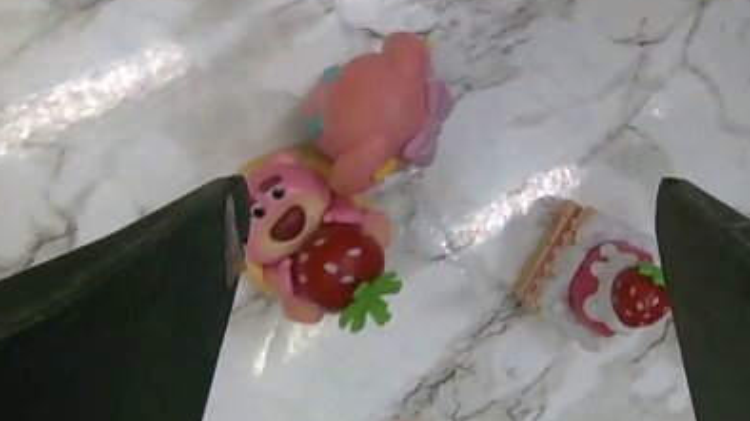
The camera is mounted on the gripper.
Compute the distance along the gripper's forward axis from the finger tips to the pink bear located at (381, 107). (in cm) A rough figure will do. Close to 8cm.
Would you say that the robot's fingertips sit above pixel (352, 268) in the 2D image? Yes.
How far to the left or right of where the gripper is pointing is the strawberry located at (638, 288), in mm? Something like 62mm to the right.
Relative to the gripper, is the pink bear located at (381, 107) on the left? yes
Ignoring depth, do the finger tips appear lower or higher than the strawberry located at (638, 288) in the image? The finger tips are higher in the image.
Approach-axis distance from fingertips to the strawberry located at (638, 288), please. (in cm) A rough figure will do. 4cm or so.
